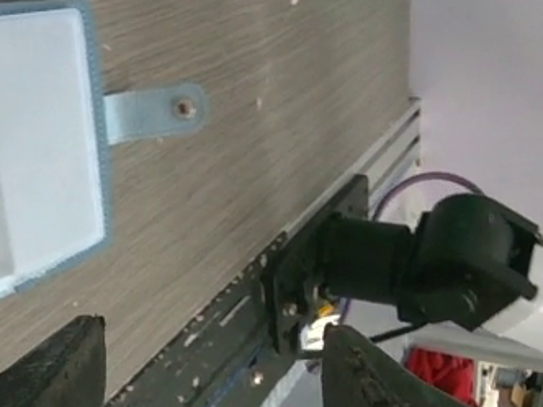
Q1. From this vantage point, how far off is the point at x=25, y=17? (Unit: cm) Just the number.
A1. 24.3

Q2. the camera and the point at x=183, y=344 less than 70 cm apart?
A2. yes

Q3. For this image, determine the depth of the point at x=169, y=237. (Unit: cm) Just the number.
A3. 36.3

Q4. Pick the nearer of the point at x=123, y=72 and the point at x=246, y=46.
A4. point at x=123, y=72

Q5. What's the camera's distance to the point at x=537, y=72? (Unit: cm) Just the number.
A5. 73.3

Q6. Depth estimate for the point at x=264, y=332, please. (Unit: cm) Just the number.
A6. 48.0

